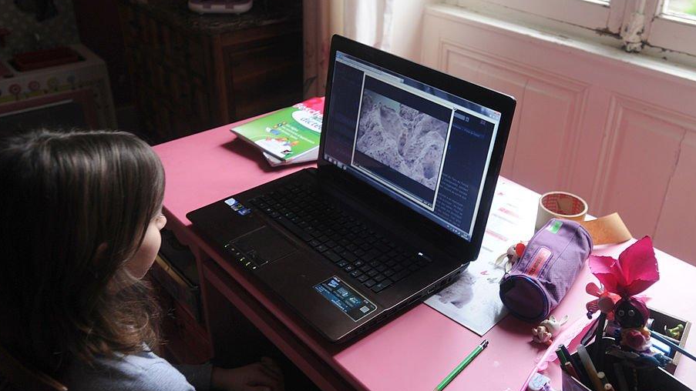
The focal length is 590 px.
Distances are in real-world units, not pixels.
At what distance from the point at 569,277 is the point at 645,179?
79cm

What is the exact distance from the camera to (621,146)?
5.14 ft

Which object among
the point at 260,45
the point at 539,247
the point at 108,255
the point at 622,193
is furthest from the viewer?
the point at 260,45

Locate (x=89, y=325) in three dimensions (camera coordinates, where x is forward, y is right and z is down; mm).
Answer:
(765, -336, 169)

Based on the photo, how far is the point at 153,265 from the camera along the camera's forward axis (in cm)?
140

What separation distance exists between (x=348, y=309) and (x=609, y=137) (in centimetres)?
105

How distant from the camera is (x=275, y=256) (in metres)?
0.98

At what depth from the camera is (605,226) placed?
1044mm

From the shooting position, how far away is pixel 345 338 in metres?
0.82

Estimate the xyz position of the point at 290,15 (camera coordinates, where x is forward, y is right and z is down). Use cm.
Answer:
(202, -20, -62)

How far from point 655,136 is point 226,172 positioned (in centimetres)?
106

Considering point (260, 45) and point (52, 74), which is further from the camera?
point (52, 74)

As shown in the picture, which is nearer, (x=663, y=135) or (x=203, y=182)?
(x=203, y=182)

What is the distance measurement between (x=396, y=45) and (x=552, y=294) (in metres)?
1.21

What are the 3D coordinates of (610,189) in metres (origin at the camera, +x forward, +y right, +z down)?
(1.63, 0.72, -0.02)

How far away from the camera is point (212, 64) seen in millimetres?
1903

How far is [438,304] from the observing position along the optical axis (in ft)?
2.98

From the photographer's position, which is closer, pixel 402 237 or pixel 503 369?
pixel 503 369

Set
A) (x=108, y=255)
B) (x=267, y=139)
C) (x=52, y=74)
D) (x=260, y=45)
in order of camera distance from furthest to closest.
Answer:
(x=52, y=74), (x=260, y=45), (x=267, y=139), (x=108, y=255)

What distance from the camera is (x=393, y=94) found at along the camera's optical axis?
1.02 m

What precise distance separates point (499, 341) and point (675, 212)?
0.93 metres

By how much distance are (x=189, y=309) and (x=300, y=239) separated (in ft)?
1.44

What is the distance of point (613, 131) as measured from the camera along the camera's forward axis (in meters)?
1.56
